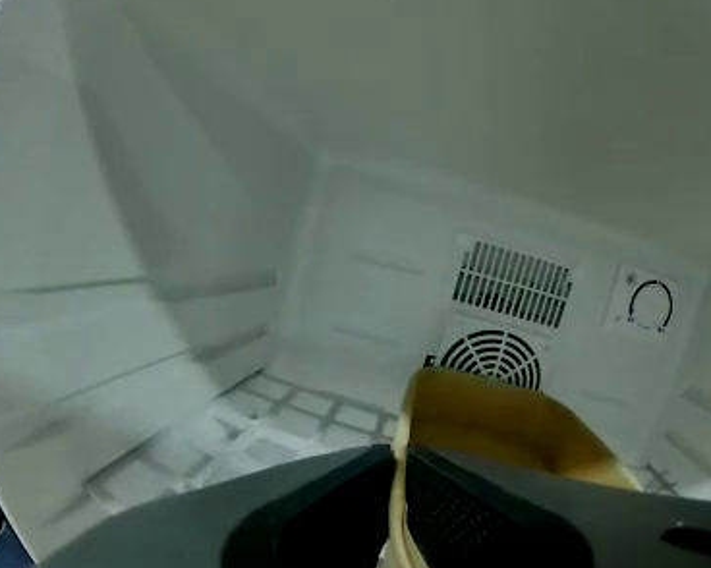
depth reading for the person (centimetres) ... no person in this image
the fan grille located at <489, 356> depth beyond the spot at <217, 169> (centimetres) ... 6.7
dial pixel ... <650, 304>
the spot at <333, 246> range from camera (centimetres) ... 23.1
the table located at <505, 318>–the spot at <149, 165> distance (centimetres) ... not visible
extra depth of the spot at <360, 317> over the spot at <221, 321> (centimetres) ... 5.6
